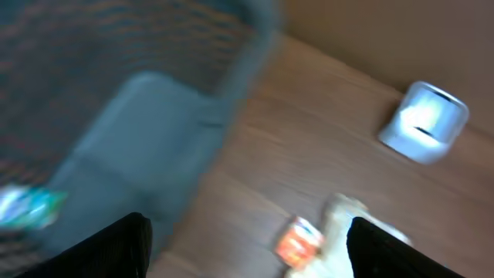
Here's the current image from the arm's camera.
- I'd like to know the distance between the teal packet near (29, 205) and the orange packet near (299, 244).
Options: 76.4 centimeters | 23.1 centimeters | 42.0 centimeters
- 42.0 centimeters
- Determine whether the orange packet near (299, 244) is narrower than 4 centimeters.
Options: Yes | No
- No
- Give me the range from the camera to the orange packet near (299, 244).
Options: 63.9 centimeters | 42.7 centimeters | 95.6 centimeters
- 42.7 centimeters
- What's the distance from my viewpoint to the teal packet near (29, 205)?
Options: 36.4 centimeters | 24.3 centimeters
- 36.4 centimeters
